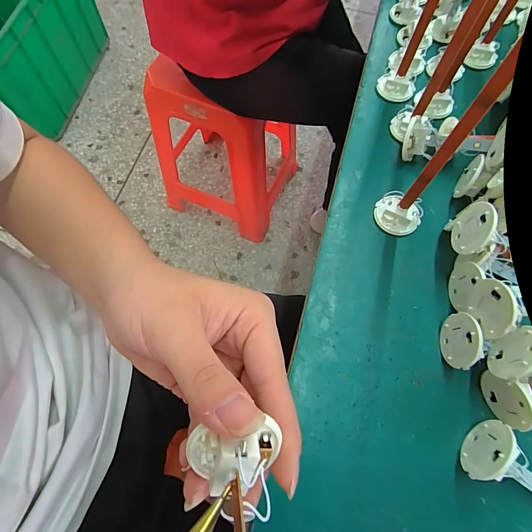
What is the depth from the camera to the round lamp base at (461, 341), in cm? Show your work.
Edge pixels: (462, 312), (462, 370)
Real span parallel to the image plane ≈ 4.1 cm
Span in pixels = 370 − 312 = 58 px
Focal length ≈ 330 px
Depth = focal length × real span / span in pixels = 330 × 4.1 / 58 = 23.3 cm
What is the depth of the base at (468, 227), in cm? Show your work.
Edge pixels: (472, 203), (472, 254)
Real span parallel to the image plane ≈ 3.8 cm
Span in pixels = 254 − 203 = 51 px
Depth = focal length × real span / span in pixels = 330 × 3.8 / 51 = 24.6 cm
